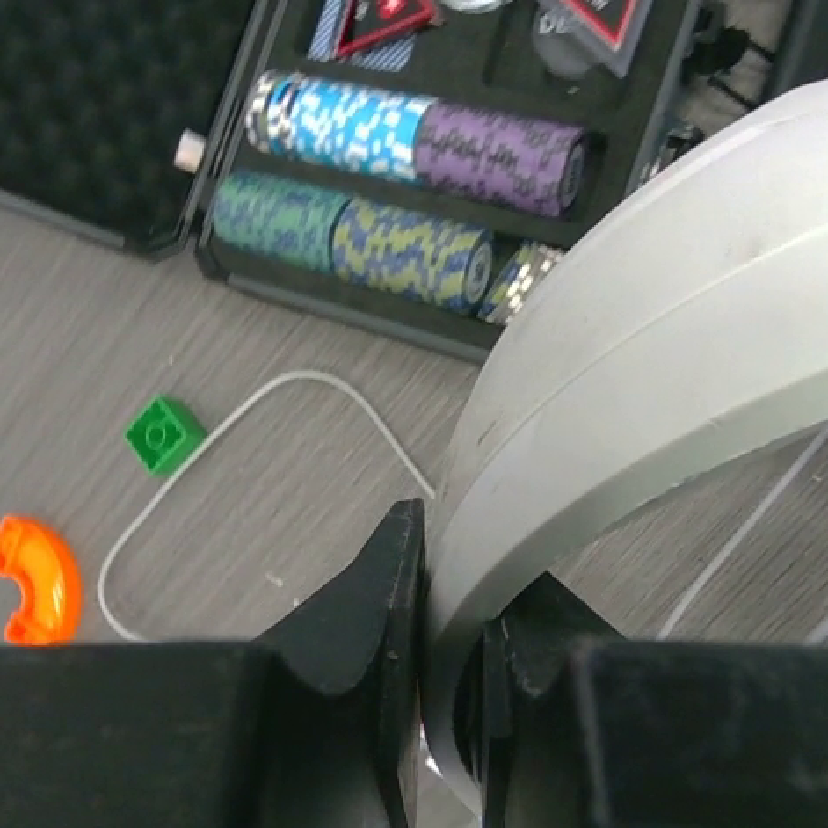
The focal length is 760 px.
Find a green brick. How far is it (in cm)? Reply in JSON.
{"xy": [162, 435], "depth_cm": 41.8}
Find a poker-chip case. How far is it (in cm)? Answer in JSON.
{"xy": [29, 101], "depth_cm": 36.5}
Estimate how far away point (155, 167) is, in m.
0.39
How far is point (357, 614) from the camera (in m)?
0.09
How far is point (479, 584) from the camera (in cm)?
9.1
